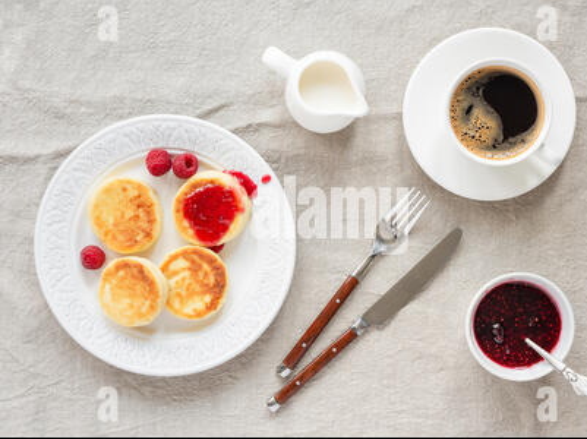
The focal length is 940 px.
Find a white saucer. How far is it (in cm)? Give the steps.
Position in the image: (436, 129)
Edges: (442, 186), (524, 35)
Span in pixels = sqrt((524 - 442)^2 + (186 - 35)^2) = 172 px
Actual span ≈ 14.9 cm
Distance from the camera = focal length * actual span / span in pixels = 940 * 14.9 / 172 = 81.4 cm
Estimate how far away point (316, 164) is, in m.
0.851
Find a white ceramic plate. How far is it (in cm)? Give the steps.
Position in the image: (242, 253)
Edges: (60, 169), (262, 329)
Span in pixels = sqrt((262 - 60)^2 + (329 - 169)^2) = 258 px
Actual span ≈ 22.6 cm
Distance from the camera = focal length * actual span / span in pixels = 940 * 22.6 / 258 = 82.3 cm
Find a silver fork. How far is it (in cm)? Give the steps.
Position in the image: (379, 246)
Edges: (280, 375), (422, 193)
Span in pixels = sqrt((422 - 280)^2 + (375 - 193)^2) = 231 px
Actual span ≈ 20.8 cm
Distance from the camera = focal length * actual span / span in pixels = 940 * 20.8 / 231 = 84.6 cm
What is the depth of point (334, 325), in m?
0.854
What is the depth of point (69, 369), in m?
0.848
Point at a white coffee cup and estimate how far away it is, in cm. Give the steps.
Position in the image: (537, 144)
Edges: (464, 69), (552, 167)
Span in pixels = sqrt((552 - 464)^2 + (167 - 69)^2) = 132 px
Actual span ≈ 11.3 cm
Distance from the camera = focal length * actual span / span in pixels = 940 * 11.3 / 132 = 80.5 cm
